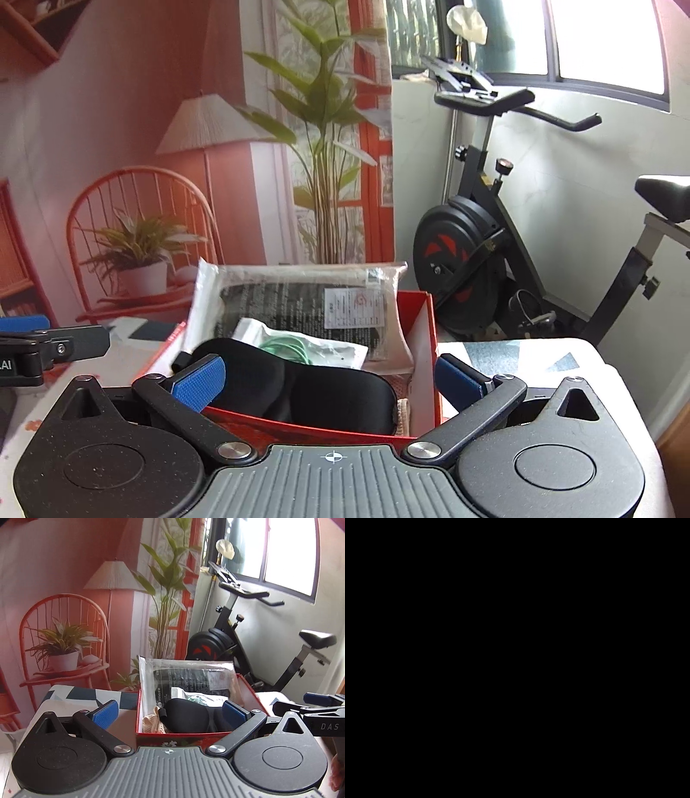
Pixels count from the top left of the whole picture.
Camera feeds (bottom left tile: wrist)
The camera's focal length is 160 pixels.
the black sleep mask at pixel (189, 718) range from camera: 30.3 cm
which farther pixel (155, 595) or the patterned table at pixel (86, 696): pixel (155, 595)
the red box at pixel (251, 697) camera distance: 40.3 cm
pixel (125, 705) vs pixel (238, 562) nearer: pixel (125, 705)
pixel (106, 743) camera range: 6.3 cm
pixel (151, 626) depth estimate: 79.8 cm
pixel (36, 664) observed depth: 51.4 cm
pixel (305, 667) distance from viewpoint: 84.6 cm
